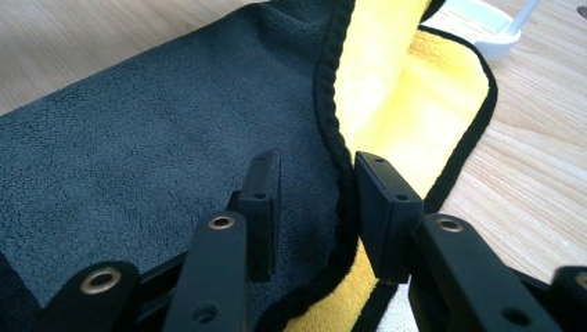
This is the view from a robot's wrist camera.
How far into the scene is the point at [561, 38], counting from the camera? Answer in a sentence. -> It's about 29.0 centimeters away.
How far into the scene is the point at [294, 287], counting from the camera? Answer in a sentence. -> It's about 10.1 centimeters away.
How far into the scene is the point at [176, 202], counting from the camera? Answer in a sentence. -> It's about 12.8 centimeters away.
How far into the scene is the point at [49, 53], counting from the camera? Answer in a sentence. -> It's about 19.5 centimeters away.
